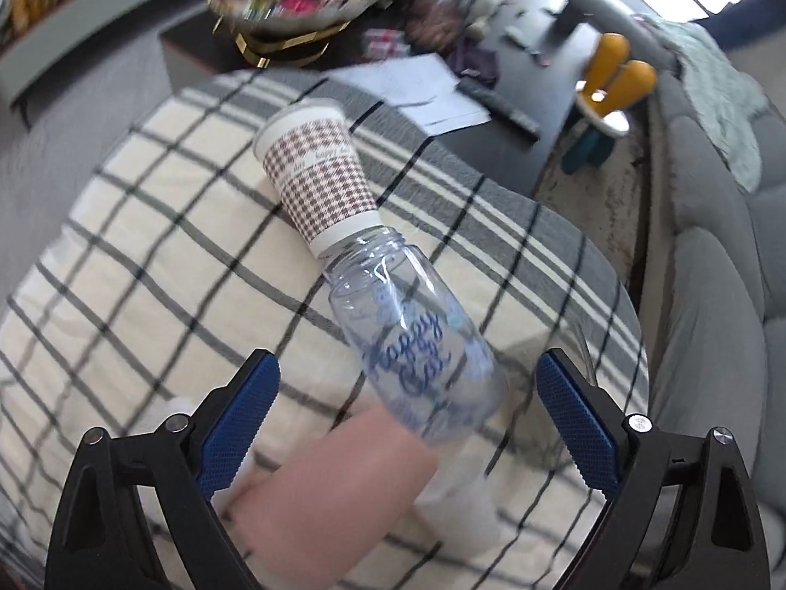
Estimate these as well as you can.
If pixel size alone were used to judge real size, would that method underestimate or overestimate the houndstooth paper cup located at (322, 181) relative to the pink cup located at (336, 490)?
[A] overestimate [B] underestimate

[B] underestimate

Of the statements the pink cup located at (336, 490) is nearer or the houndstooth paper cup located at (322, 181) is nearer, regarding closeness to the lens, which one is an error?
[A] the pink cup is nearer [B] the houndstooth paper cup is nearer

[B] the houndstooth paper cup is nearer

If you index the photo as a matrix with rows counted from the top, does the houndstooth paper cup located at (322, 181) sit in a later row than the pink cup located at (336, 490)?
[A] yes [B] no

[B] no

